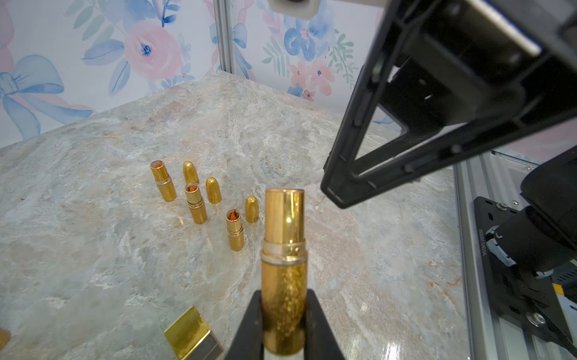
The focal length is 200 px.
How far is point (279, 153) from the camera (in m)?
0.402
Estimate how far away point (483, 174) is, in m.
0.409
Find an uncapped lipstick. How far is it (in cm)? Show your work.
Position in the image: (284, 280)
Opposite edges: (261, 272), (307, 272)
Apparent size = 307 - 261 = 46 px
True size ≈ 1.7 cm
Distance = focal length · true size / apparent size = 200 · 1.7 / 46 = 7.4 cm
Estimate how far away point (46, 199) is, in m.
0.284
